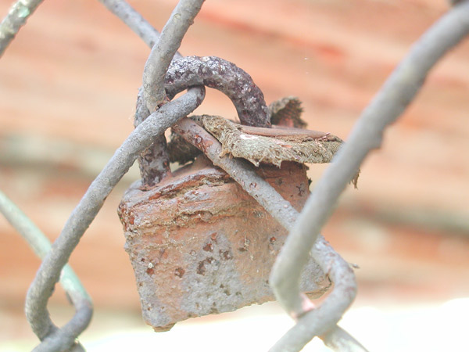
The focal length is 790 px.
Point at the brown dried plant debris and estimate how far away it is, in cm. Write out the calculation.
Pixel: (272, 143)
Edges: (203, 126), (336, 151)
Apparent size = √((336 - 203)² + (151 - 126)²) = 135 px
Actual size ≈ 2.6 cm
Depth = focal length · actual size / apparent size = 790 · 2.6 / 135 = 15.2 cm
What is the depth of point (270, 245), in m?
0.160
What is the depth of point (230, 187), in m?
0.158
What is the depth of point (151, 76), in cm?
14.9
